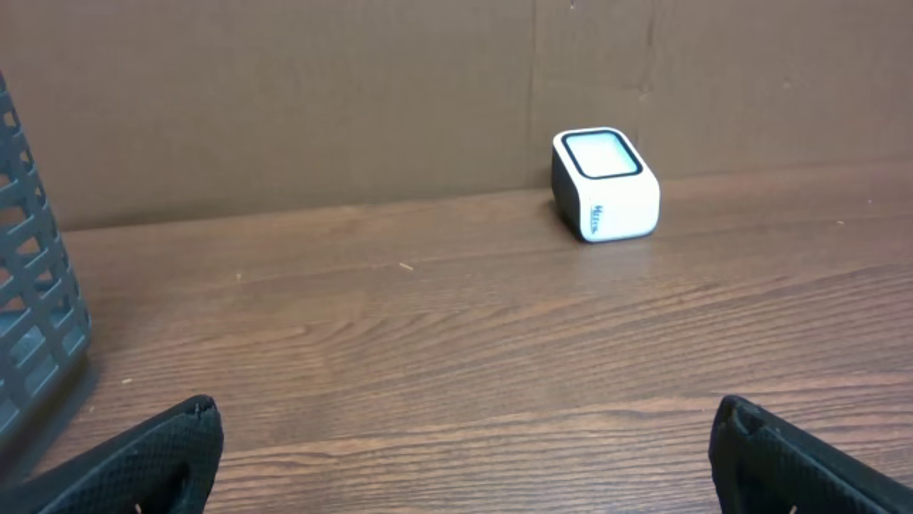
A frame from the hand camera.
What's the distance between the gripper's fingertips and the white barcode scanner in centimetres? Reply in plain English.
It measures 42.8 cm.
